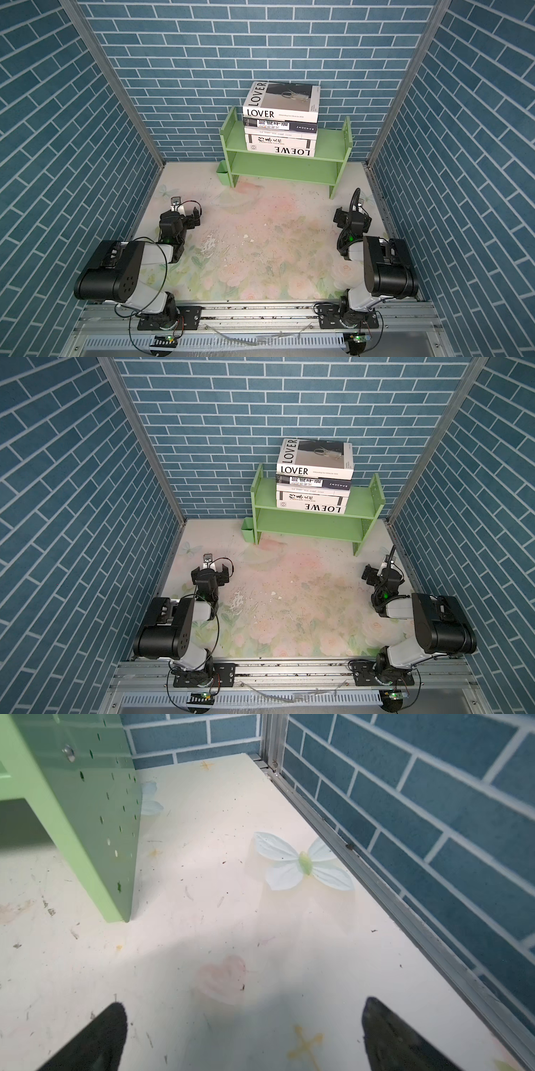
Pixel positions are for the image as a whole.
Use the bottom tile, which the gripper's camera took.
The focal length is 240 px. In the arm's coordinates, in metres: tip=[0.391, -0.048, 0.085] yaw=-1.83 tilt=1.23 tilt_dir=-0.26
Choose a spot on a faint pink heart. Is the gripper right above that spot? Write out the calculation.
Faint pink heart: at (222, 979)
Where the gripper would land: (237, 1052)
Offset right in the picture ~ -0.011 m
Offset up in the picture ~ 0.043 m
Picture right, in the arm's axes = (cos(yaw), sin(yaw)) = (cos(-1.83), sin(-1.83)) = (-0.256, -0.967)
Picture up, in the arm's axes = (-sin(yaw), cos(yaw)) = (0.967, -0.256)
Move = offset right * picture right + offset up * picture up = -0.011 * (-0.256, -0.967) + 0.043 * (0.967, -0.256) = (0.044, 0.000) m
Goal = tip + move = (0.391, -0.048) + (0.044, 0.000) = (0.435, -0.048) m
Distance to move = sqrt(0.044**2 + 0.000**2) = 0.044 m
Lined up (within 0.02 m)? 0.044 >= 0.02, so no
